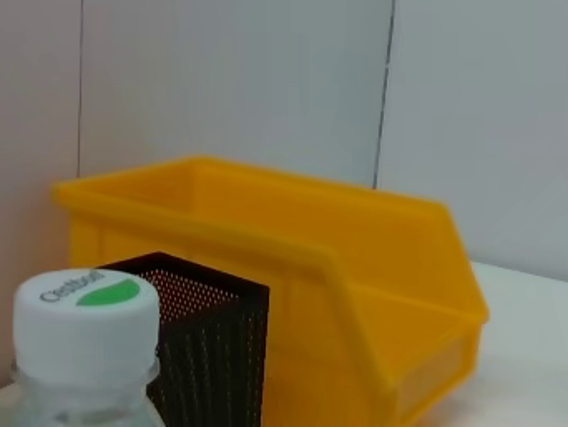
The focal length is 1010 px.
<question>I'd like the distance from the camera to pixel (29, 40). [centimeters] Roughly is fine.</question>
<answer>57</answer>
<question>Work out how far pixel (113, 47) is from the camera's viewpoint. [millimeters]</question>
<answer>631</answer>
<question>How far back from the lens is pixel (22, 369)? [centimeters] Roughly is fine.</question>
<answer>22</answer>
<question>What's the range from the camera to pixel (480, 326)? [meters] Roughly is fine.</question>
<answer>0.59</answer>
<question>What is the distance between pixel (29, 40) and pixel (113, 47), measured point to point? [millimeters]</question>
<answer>72</answer>
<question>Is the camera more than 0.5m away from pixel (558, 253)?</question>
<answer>yes</answer>
